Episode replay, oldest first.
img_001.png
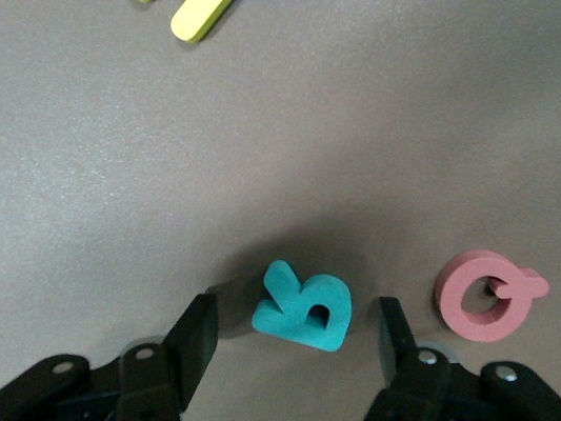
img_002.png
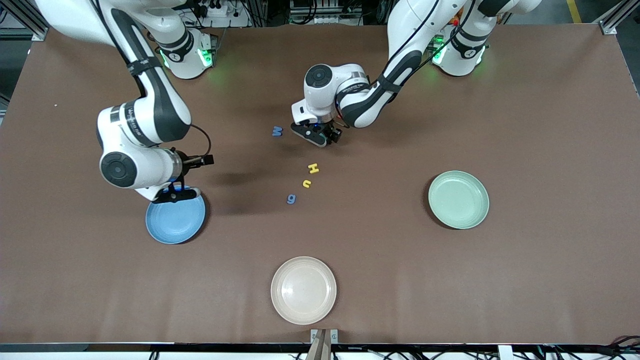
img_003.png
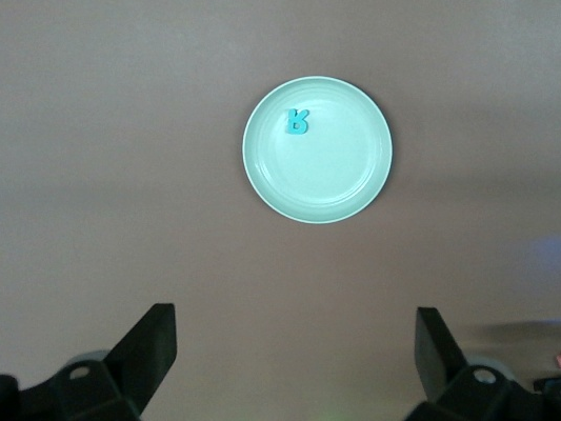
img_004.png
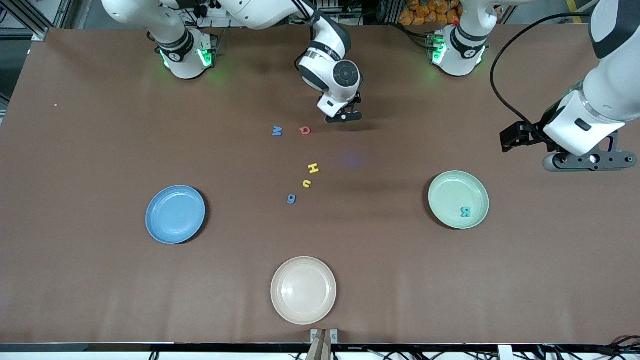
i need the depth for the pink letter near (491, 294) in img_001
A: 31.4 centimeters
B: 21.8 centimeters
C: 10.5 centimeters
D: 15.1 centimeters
D
